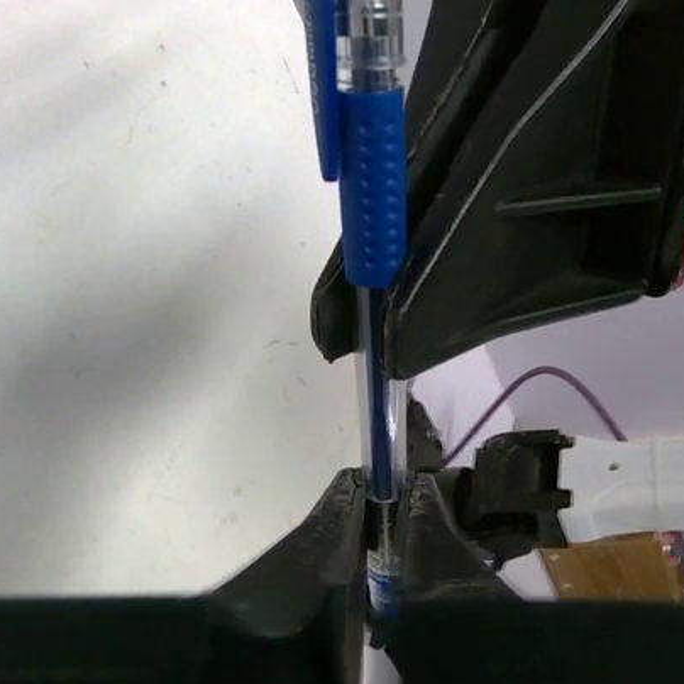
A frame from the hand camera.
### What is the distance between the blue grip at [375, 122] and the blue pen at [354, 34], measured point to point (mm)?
12 millimeters

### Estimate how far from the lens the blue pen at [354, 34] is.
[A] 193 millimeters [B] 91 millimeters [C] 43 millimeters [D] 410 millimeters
[B] 91 millimeters

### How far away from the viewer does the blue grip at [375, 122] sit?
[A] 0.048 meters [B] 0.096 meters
[B] 0.096 meters

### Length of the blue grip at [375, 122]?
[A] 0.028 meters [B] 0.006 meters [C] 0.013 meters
[A] 0.028 meters

